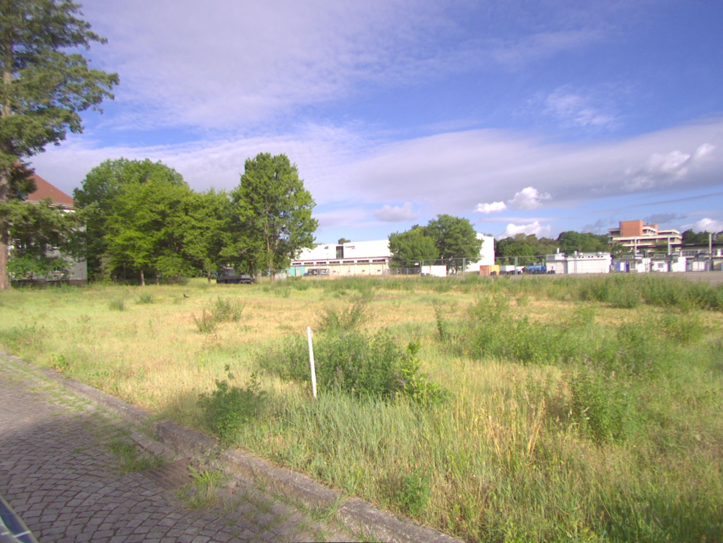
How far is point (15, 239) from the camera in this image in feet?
125

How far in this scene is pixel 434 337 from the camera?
8436 millimetres

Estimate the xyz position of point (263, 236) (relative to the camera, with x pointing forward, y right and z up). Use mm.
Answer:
(43117, -9521, 3257)

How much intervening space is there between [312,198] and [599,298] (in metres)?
28.4

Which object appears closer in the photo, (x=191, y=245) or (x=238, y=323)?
(x=238, y=323)

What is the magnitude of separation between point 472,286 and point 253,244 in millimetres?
19120

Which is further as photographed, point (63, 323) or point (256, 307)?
point (256, 307)

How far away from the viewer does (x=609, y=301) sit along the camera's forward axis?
14.6m

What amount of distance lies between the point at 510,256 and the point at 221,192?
1217 inches

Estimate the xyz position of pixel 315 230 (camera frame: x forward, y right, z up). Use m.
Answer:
(40.97, -4.22, 3.69)

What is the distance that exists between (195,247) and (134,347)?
42958 mm

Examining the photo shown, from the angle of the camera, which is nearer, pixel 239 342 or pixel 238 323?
pixel 239 342

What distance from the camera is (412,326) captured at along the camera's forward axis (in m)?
10.0

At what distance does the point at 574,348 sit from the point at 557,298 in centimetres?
1224

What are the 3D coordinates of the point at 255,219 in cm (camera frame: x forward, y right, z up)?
(3663, -869, 415)

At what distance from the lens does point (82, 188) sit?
62738mm

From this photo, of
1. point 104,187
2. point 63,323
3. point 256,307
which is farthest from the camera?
point 104,187

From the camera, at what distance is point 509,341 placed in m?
6.95

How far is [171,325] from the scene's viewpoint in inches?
502

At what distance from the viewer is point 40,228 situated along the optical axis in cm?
3367

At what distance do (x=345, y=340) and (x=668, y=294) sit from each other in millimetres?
10452

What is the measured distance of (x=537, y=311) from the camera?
13.7m

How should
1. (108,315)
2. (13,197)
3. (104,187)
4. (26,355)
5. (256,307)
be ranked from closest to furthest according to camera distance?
(26,355)
(108,315)
(256,307)
(13,197)
(104,187)
